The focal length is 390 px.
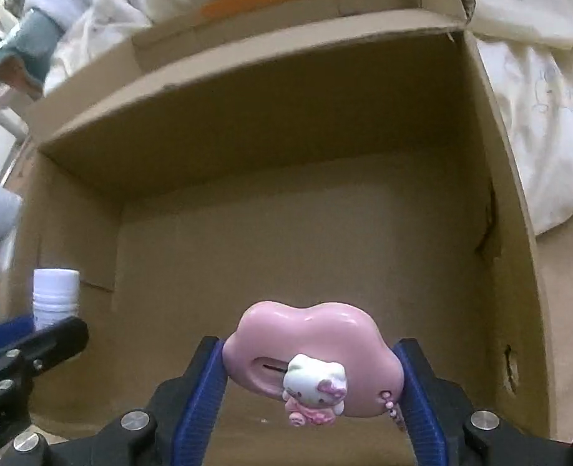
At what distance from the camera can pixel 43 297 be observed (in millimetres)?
166

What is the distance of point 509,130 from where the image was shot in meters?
0.224

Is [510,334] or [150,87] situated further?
[150,87]

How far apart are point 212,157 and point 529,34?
0.261 meters

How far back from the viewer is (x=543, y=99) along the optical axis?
214 millimetres

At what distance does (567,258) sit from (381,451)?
159 millimetres

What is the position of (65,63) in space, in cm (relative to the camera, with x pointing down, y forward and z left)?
(-20.9, 38.1, 27.3)

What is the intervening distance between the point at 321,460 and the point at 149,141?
206 millimetres

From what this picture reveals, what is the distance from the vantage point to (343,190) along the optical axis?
252 mm

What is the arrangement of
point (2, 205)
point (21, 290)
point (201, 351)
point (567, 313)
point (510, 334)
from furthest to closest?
point (2, 205)
point (21, 290)
point (567, 313)
point (510, 334)
point (201, 351)

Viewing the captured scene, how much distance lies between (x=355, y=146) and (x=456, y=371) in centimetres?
15.3

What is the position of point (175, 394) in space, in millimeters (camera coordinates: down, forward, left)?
(40, 88, 28)

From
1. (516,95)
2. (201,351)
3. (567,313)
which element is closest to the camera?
(201,351)

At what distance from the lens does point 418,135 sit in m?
0.228

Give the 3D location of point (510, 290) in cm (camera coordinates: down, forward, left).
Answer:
(2.3, 13.6, -9.1)

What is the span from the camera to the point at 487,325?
0.187 m

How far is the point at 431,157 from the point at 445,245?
0.061 m

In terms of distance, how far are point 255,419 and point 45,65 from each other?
532mm

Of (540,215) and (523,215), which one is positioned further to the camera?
(540,215)

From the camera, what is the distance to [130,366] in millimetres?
265

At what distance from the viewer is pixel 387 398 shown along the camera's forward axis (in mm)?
95

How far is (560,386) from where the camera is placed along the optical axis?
15.6 cm
